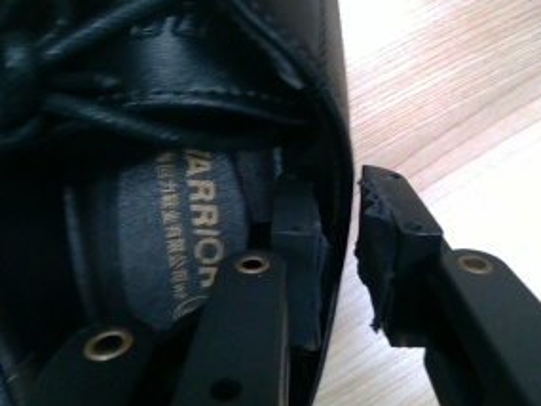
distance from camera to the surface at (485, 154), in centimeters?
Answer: Approx. 17.2 cm.
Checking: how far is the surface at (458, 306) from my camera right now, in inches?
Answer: Approx. 2.6 in.
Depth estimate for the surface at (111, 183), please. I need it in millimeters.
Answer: Approx. 133 mm.
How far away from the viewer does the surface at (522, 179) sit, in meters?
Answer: Approx. 0.175 m.
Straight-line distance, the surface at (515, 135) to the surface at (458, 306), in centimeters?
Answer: Approx. 13.8 cm.
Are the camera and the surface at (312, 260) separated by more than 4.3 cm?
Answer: Yep.
